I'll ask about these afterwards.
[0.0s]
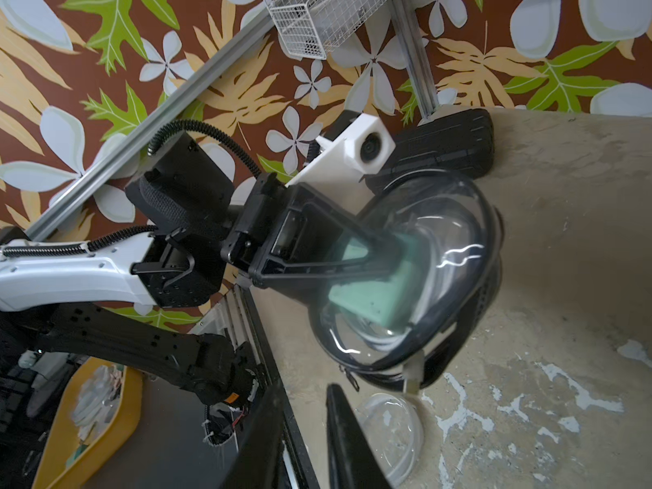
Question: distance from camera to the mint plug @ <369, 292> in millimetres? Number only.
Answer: 143

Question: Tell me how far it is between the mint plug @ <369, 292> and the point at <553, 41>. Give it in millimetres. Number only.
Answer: 617

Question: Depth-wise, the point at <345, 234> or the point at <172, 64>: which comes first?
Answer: point at <345, 234>

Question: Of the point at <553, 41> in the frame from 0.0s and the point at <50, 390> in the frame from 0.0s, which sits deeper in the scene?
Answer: point at <50, 390> in the frame from 0.0s

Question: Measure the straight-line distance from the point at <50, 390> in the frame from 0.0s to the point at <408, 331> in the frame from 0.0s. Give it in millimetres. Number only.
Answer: 1845

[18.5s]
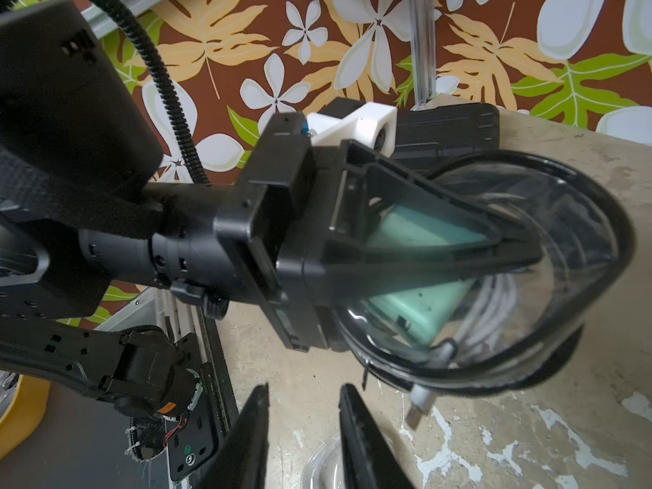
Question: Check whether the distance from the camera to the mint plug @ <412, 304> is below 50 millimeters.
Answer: No.

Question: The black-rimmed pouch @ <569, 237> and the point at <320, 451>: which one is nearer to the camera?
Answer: black-rimmed pouch @ <569, 237>

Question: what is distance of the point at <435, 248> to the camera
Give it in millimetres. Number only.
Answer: 97

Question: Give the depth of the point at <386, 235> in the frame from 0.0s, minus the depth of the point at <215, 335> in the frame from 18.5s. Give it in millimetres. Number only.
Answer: -338

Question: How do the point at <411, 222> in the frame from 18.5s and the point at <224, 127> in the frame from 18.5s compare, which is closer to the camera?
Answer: point at <411, 222> in the frame from 18.5s

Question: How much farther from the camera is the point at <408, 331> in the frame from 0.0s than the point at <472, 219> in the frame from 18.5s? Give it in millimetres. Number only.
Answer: 20

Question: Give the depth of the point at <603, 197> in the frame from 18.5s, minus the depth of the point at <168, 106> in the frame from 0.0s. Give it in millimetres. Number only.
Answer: -396

